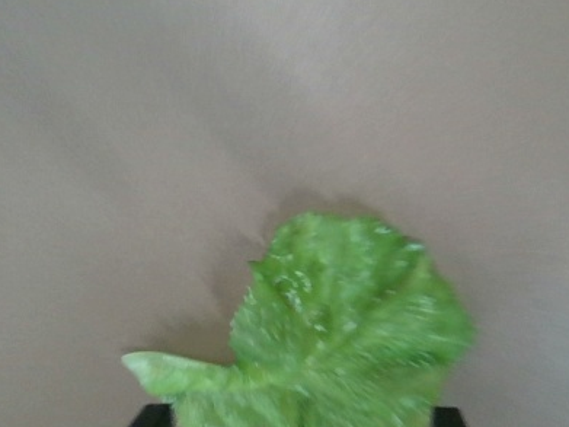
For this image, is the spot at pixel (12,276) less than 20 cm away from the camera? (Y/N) N
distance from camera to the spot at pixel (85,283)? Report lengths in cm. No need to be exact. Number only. 29
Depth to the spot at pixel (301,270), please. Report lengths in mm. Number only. 266
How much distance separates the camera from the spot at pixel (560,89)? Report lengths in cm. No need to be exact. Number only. 25
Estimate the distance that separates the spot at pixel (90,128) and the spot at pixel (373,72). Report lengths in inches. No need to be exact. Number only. 5
